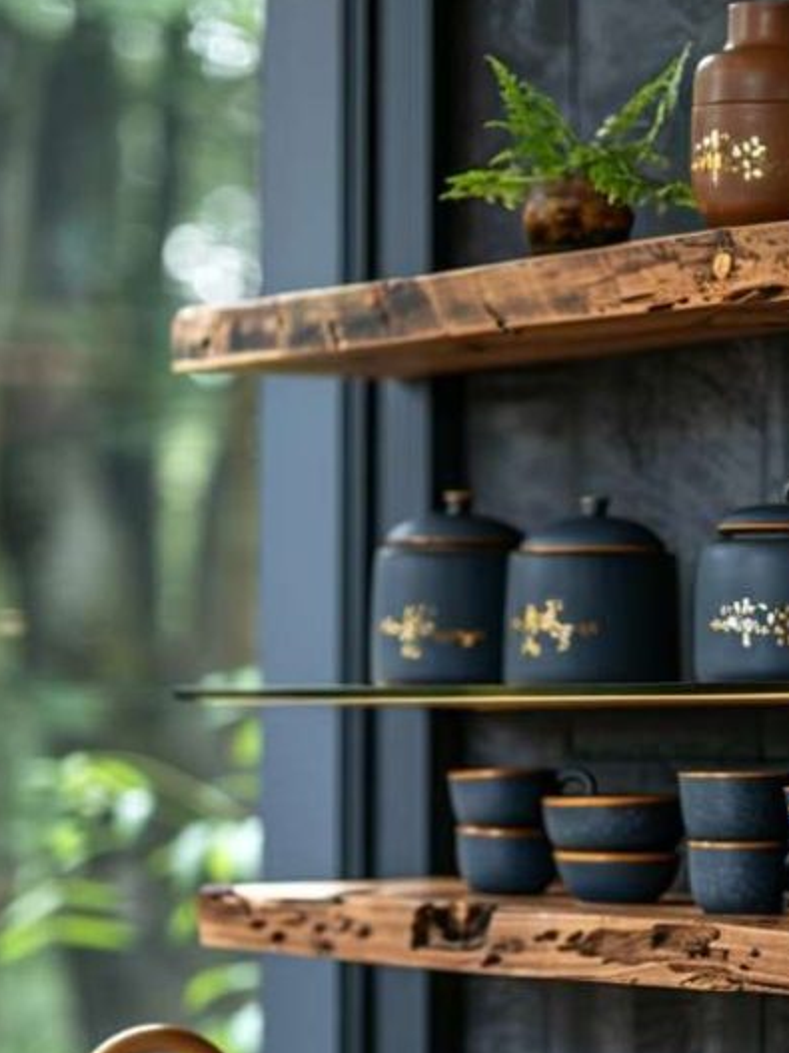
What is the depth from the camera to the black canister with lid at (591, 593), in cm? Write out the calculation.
Edges: (592, 496), (592, 687)
True span across the line of sight ≈ 16.4 cm
Apparent span = 687 - 496 = 191 px
Focal length ≈ 3050 px
Distance from the camera = focal length × true span / apparent span = 3050 × 16.4 / 191 = 261.9 cm
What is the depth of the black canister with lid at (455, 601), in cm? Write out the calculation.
Edges: (449, 491), (449, 686)
True span across the line of sight ≈ 17.6 cm
Apparent span = 686 - 491 = 195 px
Distance from the camera = focal length × true span / apparent span = 3050 × 17.6 / 195 = 275.3 cm
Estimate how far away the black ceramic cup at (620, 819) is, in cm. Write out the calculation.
Edges: (543, 822), (680, 822)
True span across the line of sight ≈ 11.6 cm
Apparent span = 680 - 543 = 137 px
Distance from the camera = focal length × true span / apparent span = 3050 × 11.6 / 137 = 258.2 cm
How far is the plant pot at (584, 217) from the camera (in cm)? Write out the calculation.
Edges: (521, 227), (633, 212)
True span across the line of sight ≈ 9.7 cm
Apparent span = √((633 - 521)² + (227 - 212)²) = 113 px
Distance from the camera = focal length × true span / apparent span = 3050 × 9.7 / 113 = 261.8 cm
